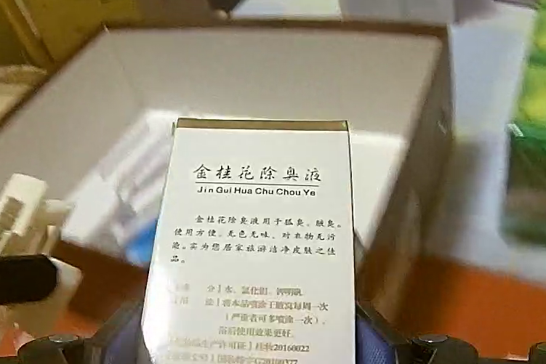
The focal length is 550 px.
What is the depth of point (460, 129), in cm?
45.0
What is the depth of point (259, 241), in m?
0.14
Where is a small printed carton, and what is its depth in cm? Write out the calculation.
Location: (248, 298)
Endpoints: (146, 290), (356, 294)
Apparent span = √((356 − 146)² + (294 − 290)²) = 210 px
True span ≈ 5.3 cm
Depth = focal length × true span / apparent span = 550 × 5.3 / 210 = 13.9 cm
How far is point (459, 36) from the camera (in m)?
0.55
